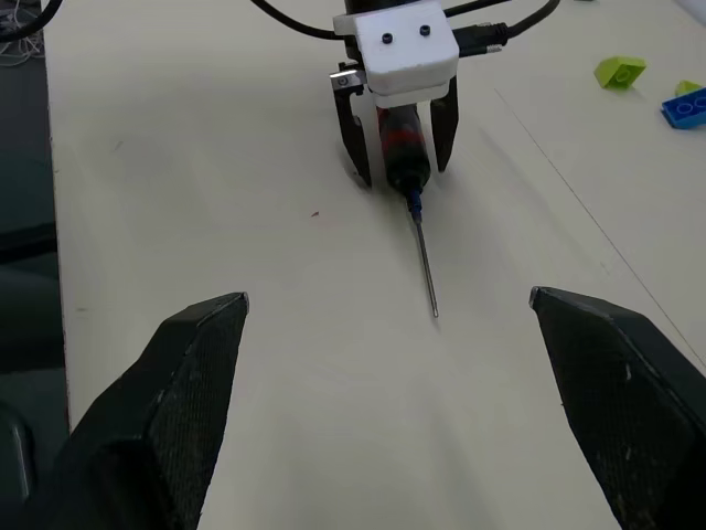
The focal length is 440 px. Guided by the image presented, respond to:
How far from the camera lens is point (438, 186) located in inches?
12.84

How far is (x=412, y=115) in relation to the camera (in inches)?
11.98

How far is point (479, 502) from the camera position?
215 mm

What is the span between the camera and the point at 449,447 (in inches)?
8.97

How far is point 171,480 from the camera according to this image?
2.44 inches

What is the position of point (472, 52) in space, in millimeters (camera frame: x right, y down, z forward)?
(75, -124, 234)

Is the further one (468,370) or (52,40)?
(52,40)

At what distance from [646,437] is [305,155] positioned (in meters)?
0.29

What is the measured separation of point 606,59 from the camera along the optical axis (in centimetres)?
46.0

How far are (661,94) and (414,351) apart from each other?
428mm

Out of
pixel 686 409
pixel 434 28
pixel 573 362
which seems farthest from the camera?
pixel 434 28

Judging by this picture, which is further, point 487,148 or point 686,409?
point 487,148

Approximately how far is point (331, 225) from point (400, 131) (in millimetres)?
81

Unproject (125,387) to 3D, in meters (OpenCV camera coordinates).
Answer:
(-0.031, 0.016, 0.063)

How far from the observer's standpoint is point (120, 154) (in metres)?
0.31

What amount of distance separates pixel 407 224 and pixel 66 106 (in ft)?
0.88

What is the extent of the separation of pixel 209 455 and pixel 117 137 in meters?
0.31

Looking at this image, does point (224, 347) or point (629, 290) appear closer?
point (224, 347)

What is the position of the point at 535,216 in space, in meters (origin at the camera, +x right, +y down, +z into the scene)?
(0.152, -0.045, 0.327)

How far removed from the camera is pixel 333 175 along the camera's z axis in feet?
1.05

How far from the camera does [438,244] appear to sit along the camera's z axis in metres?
0.30

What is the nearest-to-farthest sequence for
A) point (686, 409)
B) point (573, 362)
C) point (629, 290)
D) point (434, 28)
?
point (686, 409) → point (573, 362) → point (434, 28) → point (629, 290)
